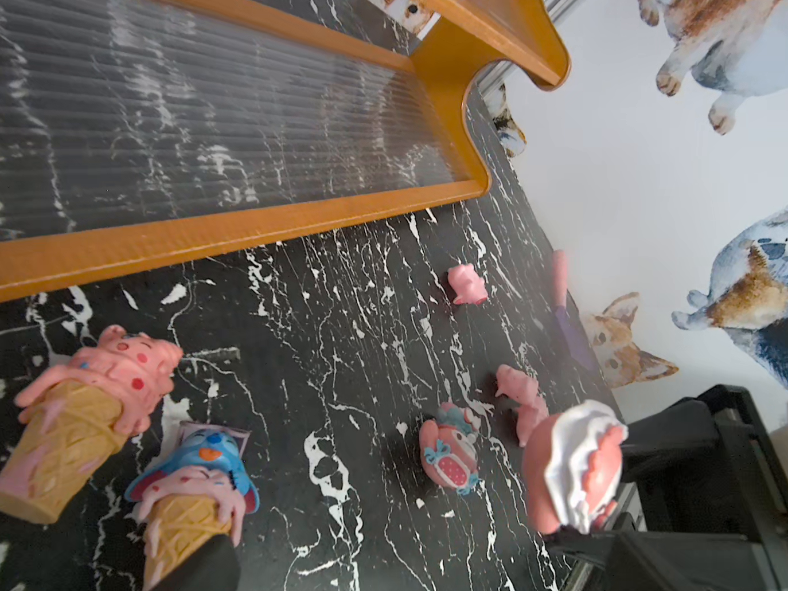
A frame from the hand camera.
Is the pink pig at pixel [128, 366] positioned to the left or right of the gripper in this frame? left
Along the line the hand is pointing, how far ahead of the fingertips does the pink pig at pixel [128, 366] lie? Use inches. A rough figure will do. 3
